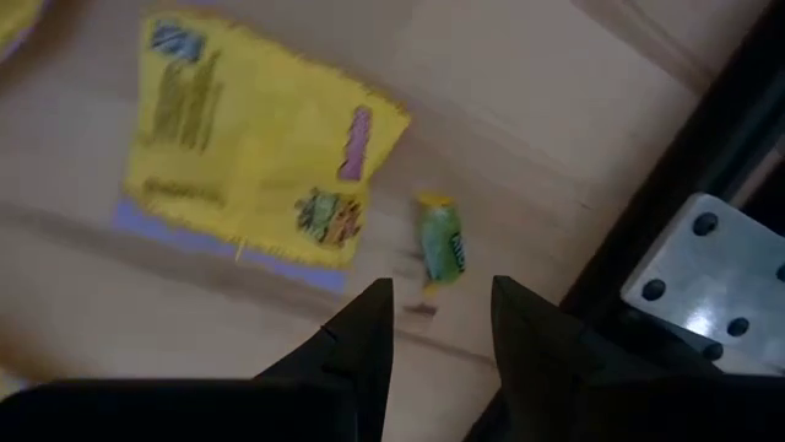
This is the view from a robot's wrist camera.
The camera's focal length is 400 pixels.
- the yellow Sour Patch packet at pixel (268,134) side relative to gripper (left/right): Left.
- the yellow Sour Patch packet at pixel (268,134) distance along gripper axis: 0.03 metres.
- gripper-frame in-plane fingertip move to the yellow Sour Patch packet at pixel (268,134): 0.05 metres left, then 0.04 metres up.
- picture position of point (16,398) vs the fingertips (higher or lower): Lower.
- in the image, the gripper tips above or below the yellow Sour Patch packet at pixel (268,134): Below.
